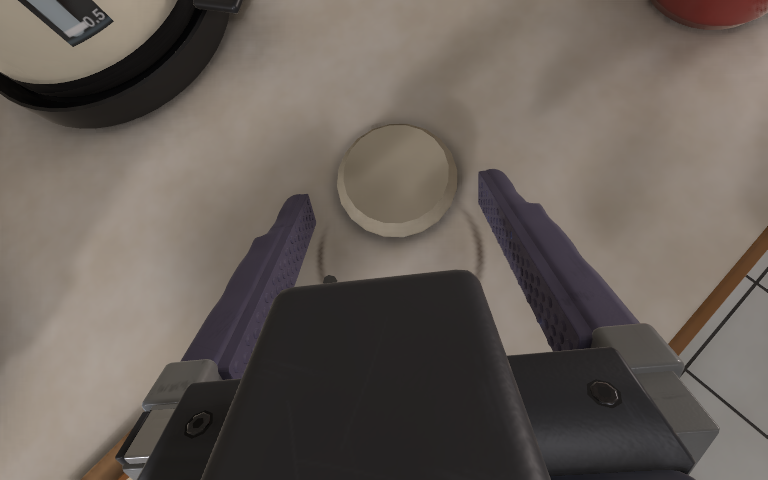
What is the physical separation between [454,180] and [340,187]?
0.066 m

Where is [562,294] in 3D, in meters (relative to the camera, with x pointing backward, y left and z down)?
(-0.087, -0.045, 0.014)

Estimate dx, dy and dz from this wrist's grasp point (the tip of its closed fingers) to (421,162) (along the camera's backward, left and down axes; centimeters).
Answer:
(-2.6, -1.6, -2.3)

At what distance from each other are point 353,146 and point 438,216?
2.55 inches

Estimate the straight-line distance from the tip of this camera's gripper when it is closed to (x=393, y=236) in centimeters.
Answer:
3.2

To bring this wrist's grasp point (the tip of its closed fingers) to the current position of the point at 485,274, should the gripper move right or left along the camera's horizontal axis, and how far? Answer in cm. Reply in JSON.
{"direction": "right", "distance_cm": 5.2}

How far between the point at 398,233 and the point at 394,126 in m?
0.063

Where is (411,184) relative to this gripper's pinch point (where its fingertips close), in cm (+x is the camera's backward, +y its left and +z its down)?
(-2.4, -1.1, -1.0)

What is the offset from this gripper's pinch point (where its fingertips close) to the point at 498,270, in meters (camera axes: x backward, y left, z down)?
(-0.024, -0.059, 0.038)

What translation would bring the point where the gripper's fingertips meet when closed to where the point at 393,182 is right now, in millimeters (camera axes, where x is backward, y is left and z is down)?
(-25, -1, -12)

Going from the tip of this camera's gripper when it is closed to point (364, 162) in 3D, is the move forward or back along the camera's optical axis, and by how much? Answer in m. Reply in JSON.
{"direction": "forward", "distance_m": 0.030}

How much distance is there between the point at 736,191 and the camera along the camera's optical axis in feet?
0.615

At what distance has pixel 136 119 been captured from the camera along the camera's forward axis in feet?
0.788

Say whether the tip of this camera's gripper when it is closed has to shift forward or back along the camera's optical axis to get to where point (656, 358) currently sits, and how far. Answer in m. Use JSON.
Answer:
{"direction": "back", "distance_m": 0.101}

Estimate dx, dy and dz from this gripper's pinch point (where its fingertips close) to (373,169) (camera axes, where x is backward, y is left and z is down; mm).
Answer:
(-28, 11, -20)

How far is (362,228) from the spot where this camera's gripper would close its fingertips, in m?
0.044

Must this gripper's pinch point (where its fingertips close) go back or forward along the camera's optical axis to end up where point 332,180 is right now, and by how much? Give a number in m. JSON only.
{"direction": "forward", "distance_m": 0.047}

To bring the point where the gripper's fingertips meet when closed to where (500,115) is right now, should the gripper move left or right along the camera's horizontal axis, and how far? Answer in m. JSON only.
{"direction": "right", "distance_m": 0.067}

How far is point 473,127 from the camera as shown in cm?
21.2

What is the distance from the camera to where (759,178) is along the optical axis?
0.188 meters
